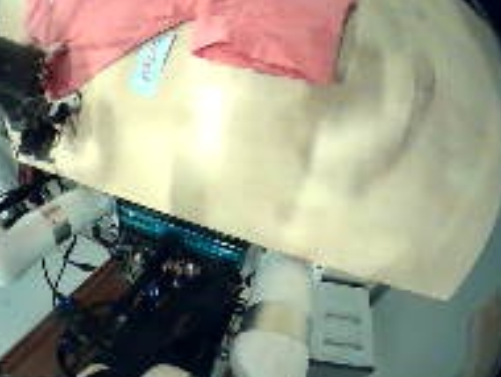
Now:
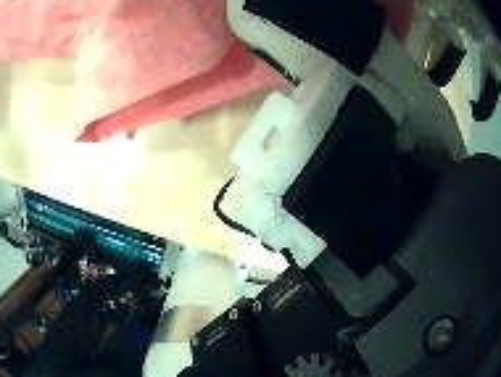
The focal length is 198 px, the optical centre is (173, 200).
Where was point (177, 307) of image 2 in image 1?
[263, 301]
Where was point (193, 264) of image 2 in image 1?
[276, 265]
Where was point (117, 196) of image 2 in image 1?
[209, 206]
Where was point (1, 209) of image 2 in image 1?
[95, 215]
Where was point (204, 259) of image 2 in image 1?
[285, 261]
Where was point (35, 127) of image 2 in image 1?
[130, 148]
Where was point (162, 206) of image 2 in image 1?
[250, 215]
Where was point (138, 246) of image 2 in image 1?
[221, 247]
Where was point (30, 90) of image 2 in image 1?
[122, 116]
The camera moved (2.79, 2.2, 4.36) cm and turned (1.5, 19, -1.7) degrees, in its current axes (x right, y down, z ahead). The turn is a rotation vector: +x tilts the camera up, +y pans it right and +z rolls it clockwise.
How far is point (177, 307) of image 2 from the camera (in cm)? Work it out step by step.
Match in image 1: (263, 301)
Lens distortion: too large to triangulate
Estimated depth: about 19.9 cm
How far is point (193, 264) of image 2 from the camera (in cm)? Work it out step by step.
Match in image 1: (276, 265)
Lens distortion: too large to triangulate
Estimated depth: about 25.2 cm
